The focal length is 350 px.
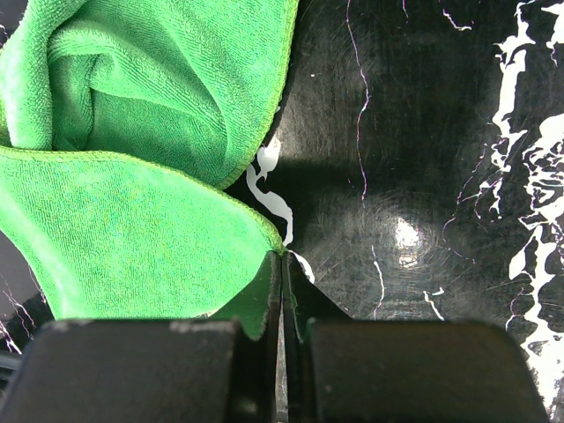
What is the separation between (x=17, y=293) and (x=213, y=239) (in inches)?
10.07

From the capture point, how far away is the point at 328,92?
0.17 metres

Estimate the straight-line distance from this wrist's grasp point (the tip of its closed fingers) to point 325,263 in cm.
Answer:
6.1

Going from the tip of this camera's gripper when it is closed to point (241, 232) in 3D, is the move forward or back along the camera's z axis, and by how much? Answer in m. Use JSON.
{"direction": "forward", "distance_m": 0.031}

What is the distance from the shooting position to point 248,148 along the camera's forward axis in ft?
0.58

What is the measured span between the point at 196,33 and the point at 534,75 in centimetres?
14.8

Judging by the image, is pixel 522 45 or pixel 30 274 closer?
pixel 522 45

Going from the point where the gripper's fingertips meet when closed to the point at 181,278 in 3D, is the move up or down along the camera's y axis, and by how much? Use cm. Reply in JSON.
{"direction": "down", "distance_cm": 2.2}

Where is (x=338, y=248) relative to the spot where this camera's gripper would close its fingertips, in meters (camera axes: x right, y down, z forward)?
(0.032, -0.001, 0.048)

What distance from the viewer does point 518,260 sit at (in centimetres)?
16.9

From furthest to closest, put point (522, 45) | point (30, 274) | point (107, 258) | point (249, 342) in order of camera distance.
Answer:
point (30, 274) > point (107, 258) > point (522, 45) > point (249, 342)

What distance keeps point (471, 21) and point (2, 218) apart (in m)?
0.28

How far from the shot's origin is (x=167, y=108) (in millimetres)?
185

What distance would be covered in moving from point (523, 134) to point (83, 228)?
0.783 feet

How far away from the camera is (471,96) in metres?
0.15

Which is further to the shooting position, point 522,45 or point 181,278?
point 181,278

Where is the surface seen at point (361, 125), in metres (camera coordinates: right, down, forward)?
(0.037, -0.044, 0.168)

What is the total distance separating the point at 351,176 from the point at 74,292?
0.20 metres

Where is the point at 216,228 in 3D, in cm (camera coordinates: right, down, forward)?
(-3.8, 0.7, 19.2)

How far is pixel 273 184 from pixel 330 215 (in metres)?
0.04

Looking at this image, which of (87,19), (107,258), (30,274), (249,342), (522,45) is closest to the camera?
(249,342)

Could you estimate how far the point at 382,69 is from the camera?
6.13 inches

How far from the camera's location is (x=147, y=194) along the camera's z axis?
19.7 cm

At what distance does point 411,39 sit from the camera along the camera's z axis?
14.8 centimetres

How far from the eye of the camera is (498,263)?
0.17 metres

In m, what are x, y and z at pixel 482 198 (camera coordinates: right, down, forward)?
(0.094, -0.008, 0.163)

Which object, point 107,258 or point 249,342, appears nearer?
point 249,342
